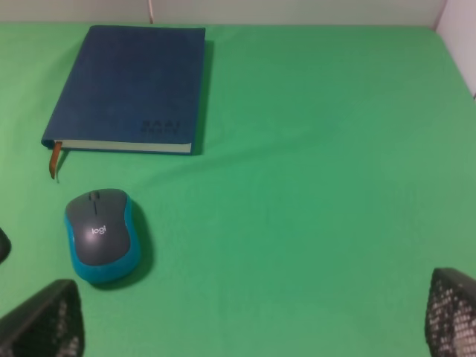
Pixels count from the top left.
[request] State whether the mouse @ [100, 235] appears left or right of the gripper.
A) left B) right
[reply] A)
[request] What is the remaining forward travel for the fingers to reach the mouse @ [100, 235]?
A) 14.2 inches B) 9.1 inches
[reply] B)
